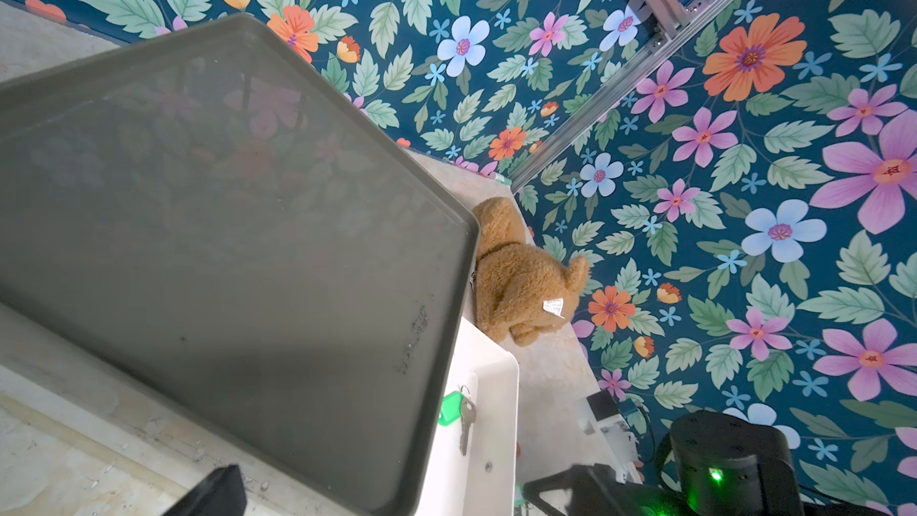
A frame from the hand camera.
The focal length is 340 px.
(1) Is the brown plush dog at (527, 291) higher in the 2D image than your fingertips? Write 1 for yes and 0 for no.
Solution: 1.
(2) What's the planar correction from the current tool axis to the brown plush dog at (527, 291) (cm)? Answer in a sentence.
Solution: You'd move 16.4 cm to the right and 13.3 cm down.
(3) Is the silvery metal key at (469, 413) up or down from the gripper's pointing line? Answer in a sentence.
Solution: You'd move down.
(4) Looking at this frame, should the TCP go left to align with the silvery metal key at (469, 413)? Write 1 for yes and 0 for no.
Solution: 0
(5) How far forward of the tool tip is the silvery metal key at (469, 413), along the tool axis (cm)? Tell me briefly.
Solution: Something like 20.6 cm.
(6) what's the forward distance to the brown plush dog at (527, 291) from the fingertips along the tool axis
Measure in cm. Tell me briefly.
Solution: 36.5 cm forward.
